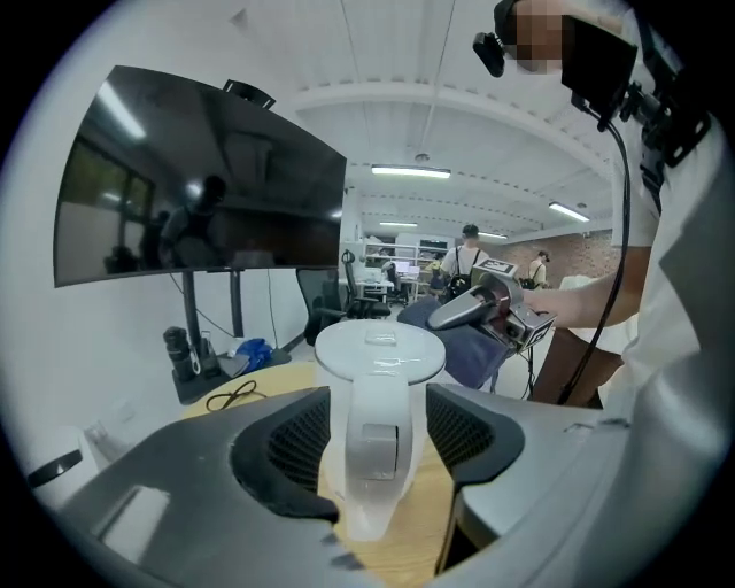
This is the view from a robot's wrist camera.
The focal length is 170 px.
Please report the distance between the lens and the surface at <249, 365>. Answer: About 1.8 ft.
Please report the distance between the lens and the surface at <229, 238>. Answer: About 1.6 ft.
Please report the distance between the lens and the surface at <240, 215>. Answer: About 1.7 ft.
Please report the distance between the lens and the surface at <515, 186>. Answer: About 7.8 ft.
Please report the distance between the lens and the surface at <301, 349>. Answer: About 6.1 ft.
